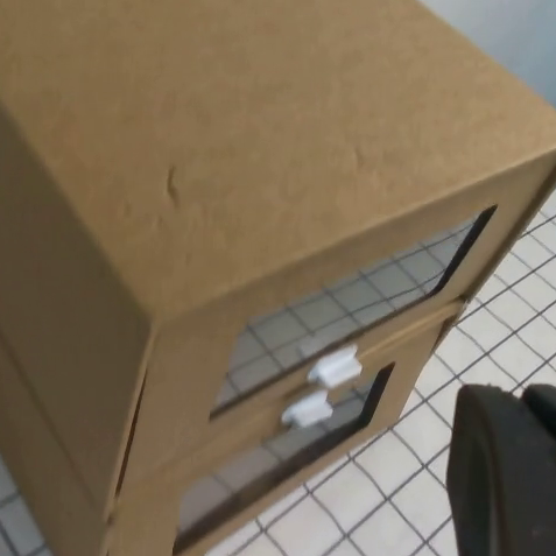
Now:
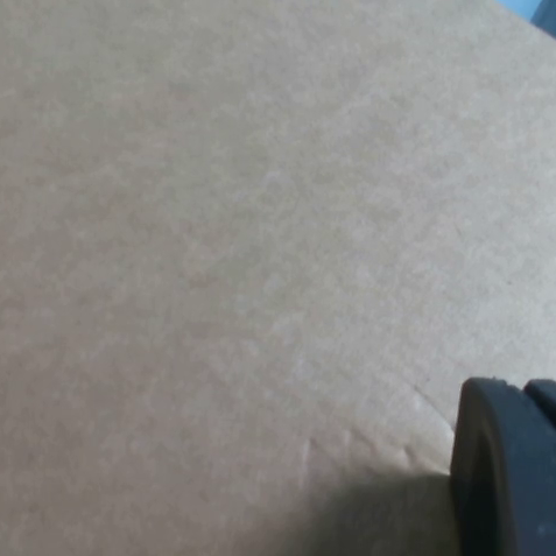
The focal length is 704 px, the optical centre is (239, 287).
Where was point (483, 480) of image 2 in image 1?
on the gripper
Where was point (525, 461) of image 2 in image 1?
on the gripper
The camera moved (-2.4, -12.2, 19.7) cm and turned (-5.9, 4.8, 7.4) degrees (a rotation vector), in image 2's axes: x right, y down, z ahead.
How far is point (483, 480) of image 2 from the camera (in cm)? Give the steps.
Same point in image 1: it moves with the camera, so can't triangulate
Estimated depth ≈ 10.0 cm
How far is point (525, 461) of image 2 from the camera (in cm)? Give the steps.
Same point in image 1: it moves with the camera, so can't triangulate
Estimated depth ≈ 8.8 cm
